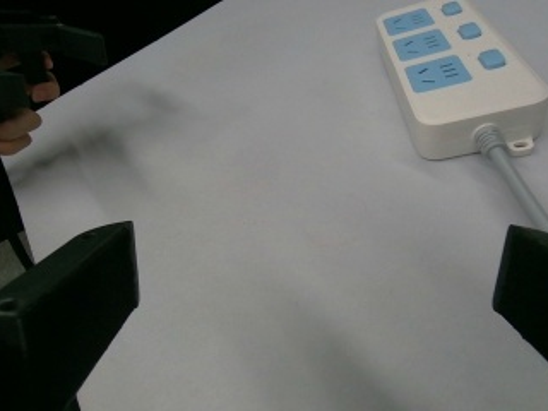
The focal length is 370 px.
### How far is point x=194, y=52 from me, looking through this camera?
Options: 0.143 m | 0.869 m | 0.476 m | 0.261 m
0.476 m

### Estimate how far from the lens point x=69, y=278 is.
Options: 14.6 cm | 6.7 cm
6.7 cm

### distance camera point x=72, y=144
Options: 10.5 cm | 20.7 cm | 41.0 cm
41.0 cm

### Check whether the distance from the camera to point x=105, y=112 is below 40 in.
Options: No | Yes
Yes

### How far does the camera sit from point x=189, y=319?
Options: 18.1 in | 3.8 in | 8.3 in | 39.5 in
8.3 in

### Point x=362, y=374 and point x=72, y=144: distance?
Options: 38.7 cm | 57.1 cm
38.7 cm

